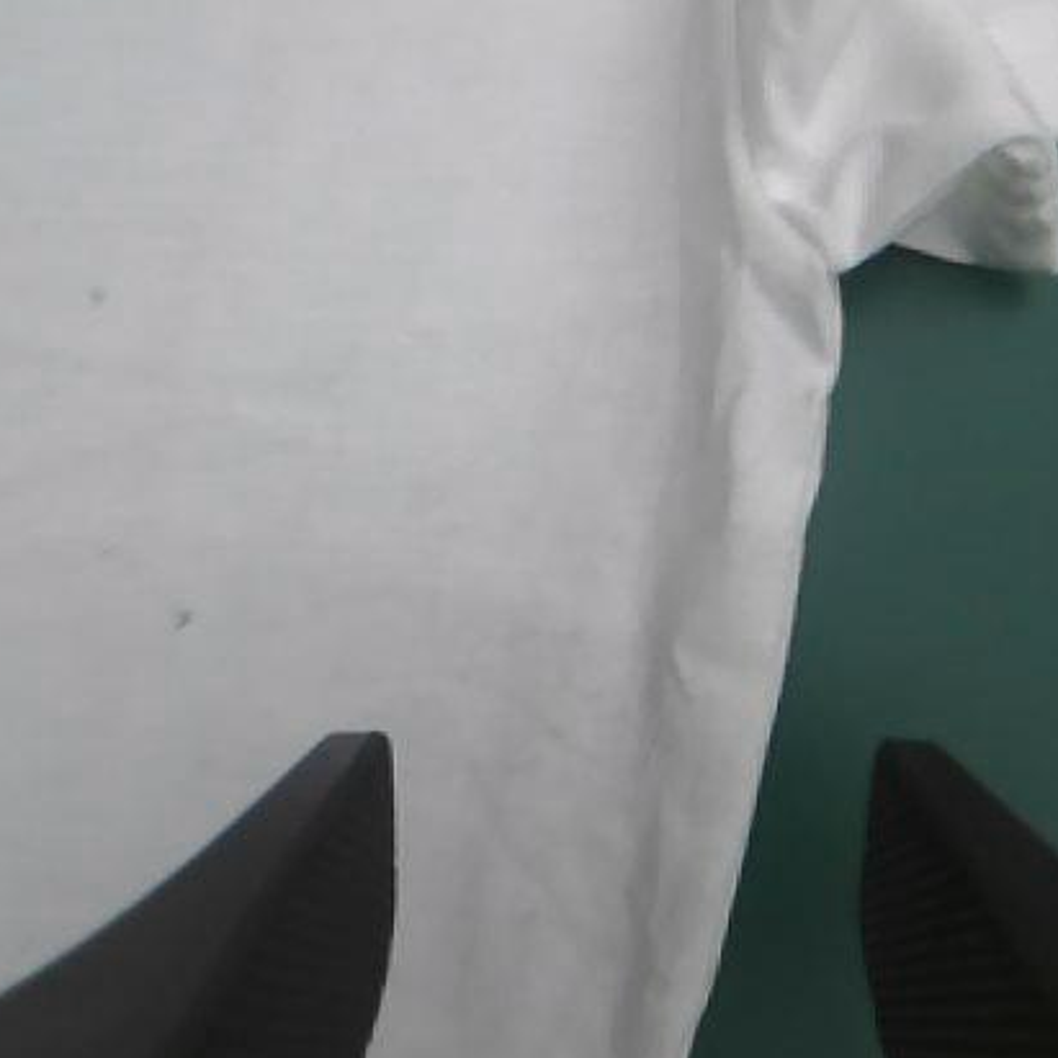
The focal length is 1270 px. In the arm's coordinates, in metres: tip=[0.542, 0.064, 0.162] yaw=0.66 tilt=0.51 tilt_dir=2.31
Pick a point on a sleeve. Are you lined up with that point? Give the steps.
Sleeve: at (917, 70)
Going straight down, the gripper lands at: (640, 770)
Error right in the image ≈ 0.045 m
Error up in the image ≈ 0.118 m
Image right, in the arm's axes = (cos(yaw), sin(yaw)) = (cos(0.66), sin(0.66)) = (0.790, 0.613)
Image up, in the arm's axes = (-sin(yaw), cos(yaw)) = (-0.613, 0.790)
Move = error right * image right + error up * image up = 0.045 * (0.790, 0.613) + 0.118 * (-0.613, 0.790) = (-0.037, 0.121) m
New position = tip + move = (0.542, 0.064) + (-0.037, 0.121) = (0.505, 0.185) m
Length of the move = sqrt((-0.037)^2 + 0.121^2) = 0.127 m
Lined up (within 0.02 m)? 0.127 >= 0.02, so no
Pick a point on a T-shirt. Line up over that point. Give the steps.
T-shirt: at (317, 328)
Going straight down, the gripper lands at: (640, 770)
Error right in the image ≈ -0.056 m
Error up in the image ≈ 0.073 m
Image right, in the arm's axes = (cos(yaw), sin(yaw)) = (cos(0.66), sin(0.66)) = (0.790, 0.613)
Image up, in the arm's axes = (-sin(yaw), cos(yaw)) = (-0.613, 0.790)
Move = error right * image right + error up * image up = -0.056 * (0.790, 0.613) + 0.073 * (-0.613, 0.790) = (-0.089, 0.023) m
New position = tip + move = (0.542, 0.064) + (-0.089, 0.023) = (0.453, 0.087) m
Length of the move = sqrt((-0.089)^2 + 0.023^2) = 0.092 m
Lined up before moving (within 0.02 m)? 0.092 >= 0.02, so no
